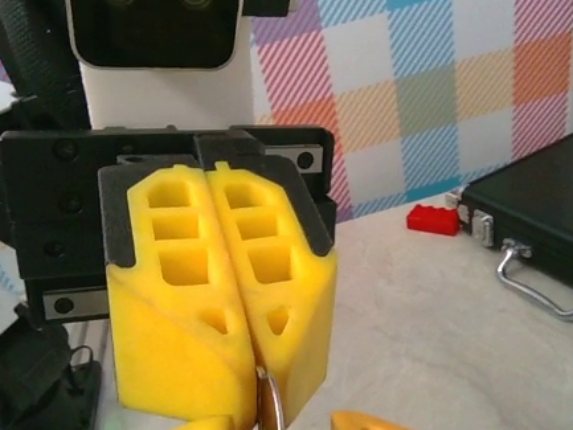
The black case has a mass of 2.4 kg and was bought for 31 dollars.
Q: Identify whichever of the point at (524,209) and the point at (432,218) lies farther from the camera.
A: point at (432,218)
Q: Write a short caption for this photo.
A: Yellow robot gripper over a tabletop
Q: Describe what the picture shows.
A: A robot gripper with yellow fingers is in front of a pale surface holding a small red brick and a black case with metal fittings, with a colourful checked pattern behind.
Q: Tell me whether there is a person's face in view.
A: No
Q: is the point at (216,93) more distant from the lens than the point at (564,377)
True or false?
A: false
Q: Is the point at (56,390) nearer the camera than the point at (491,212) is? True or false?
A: true
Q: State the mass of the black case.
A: 2.4 kg
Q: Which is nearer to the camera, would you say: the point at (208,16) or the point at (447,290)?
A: point at (208,16)
